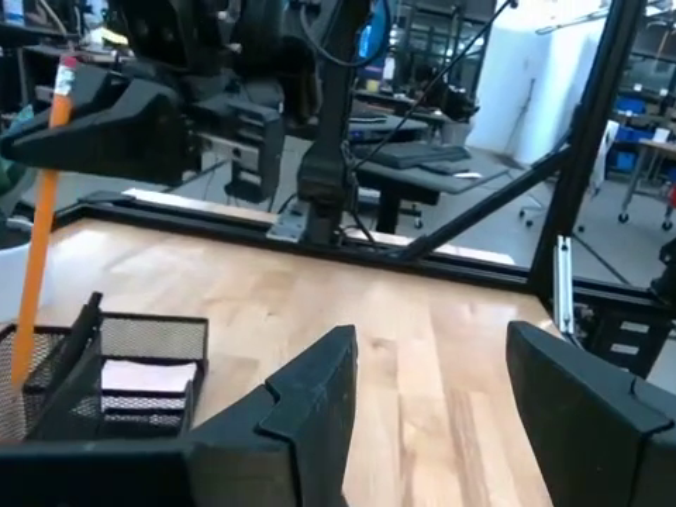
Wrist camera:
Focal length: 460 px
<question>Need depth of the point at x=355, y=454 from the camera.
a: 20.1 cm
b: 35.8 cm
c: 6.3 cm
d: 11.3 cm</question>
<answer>b</answer>
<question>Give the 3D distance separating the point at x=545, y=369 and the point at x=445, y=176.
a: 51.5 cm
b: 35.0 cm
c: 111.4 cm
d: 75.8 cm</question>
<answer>c</answer>
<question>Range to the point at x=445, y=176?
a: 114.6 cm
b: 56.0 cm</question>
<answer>a</answer>
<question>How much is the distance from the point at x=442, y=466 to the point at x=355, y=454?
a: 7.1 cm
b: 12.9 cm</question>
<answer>a</answer>
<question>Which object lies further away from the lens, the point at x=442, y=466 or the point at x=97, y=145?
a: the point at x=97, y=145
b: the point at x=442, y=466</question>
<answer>b</answer>
